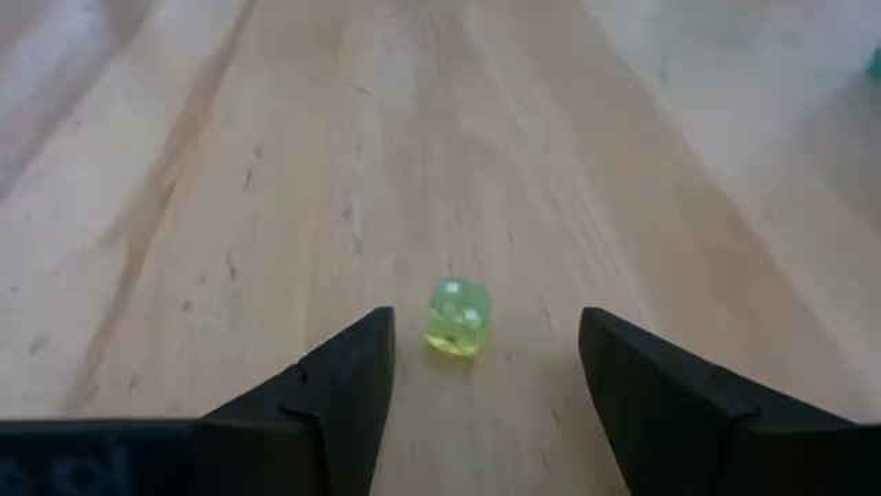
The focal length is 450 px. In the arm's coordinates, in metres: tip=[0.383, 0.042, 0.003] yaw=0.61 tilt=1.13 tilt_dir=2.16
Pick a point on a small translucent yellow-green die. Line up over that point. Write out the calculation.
Small translucent yellow-green die: pixel (459, 317)
Where the gripper would land: (485, 324)
Offset right in the picture ~ -0.006 m
Offset up in the picture ~ -0.002 m
Picture right, in the arm's axes = (cos(yaw), sin(yaw)) = (cos(0.61), sin(0.61)) = (0.820, 0.573)
Picture up, in the arm's axes = (-sin(yaw), cos(yaw)) = (-0.573, 0.820)
Move = offset right * picture right + offset up * picture up = -0.006 * (0.820, 0.573) + (-0.002) * (-0.573, 0.820) = (-0.004, -0.005) m
Target = tip + move = (0.383, 0.042) + (-0.004, -0.005) = (0.379, 0.037) m
Distance to move = sqrt((-0.004)**2 + (-0.005)**2) = 0.006 m
Lined up to begin with (within 0.02 m)? 0.006 < 0.02, so yes
